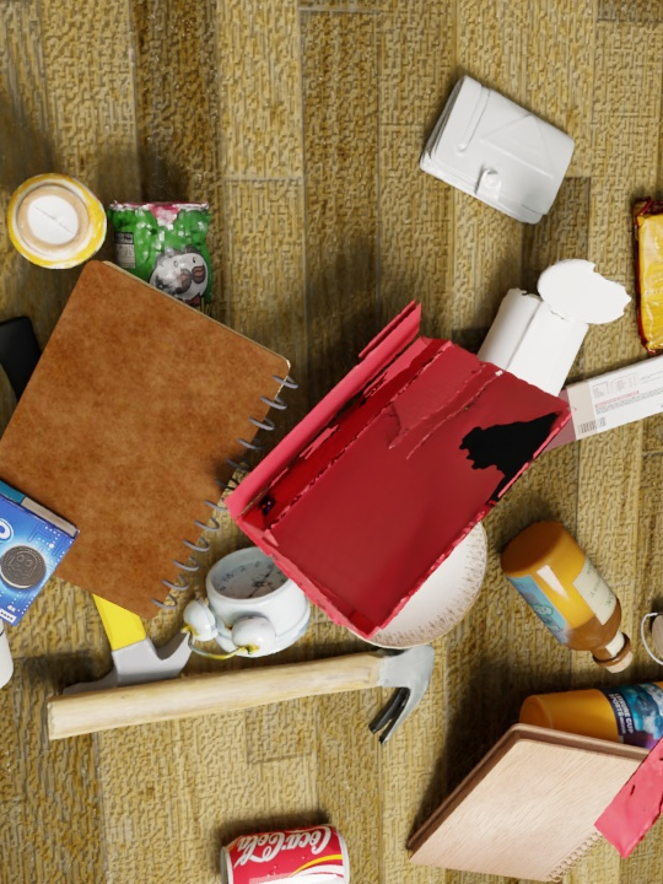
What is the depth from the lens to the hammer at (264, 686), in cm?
93.9
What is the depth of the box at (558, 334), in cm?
90.4
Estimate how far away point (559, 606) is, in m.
0.98
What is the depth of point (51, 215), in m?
0.75
